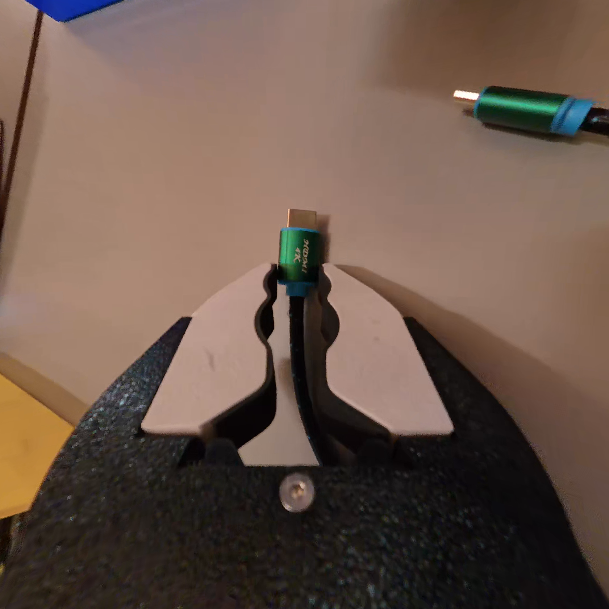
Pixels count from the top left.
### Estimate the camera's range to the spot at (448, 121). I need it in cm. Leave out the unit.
12.2

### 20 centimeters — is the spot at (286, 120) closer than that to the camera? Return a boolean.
True

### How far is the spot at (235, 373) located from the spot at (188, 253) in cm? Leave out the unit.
13.9

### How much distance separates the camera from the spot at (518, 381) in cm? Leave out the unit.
11.0

